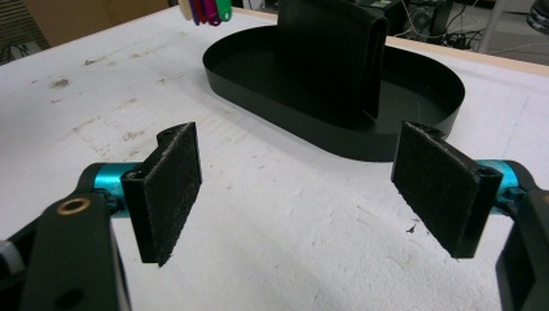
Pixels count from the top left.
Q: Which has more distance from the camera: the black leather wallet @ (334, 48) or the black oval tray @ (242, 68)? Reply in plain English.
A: Comparing how far the black oval tray @ (242, 68) and the black leather wallet @ (334, 48) are from the camera, the farther is the black oval tray.
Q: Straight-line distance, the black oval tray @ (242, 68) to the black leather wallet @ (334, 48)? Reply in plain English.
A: The distance separating the black oval tray @ (242, 68) and the black leather wallet @ (334, 48) is roughly 16.0 centimetres.
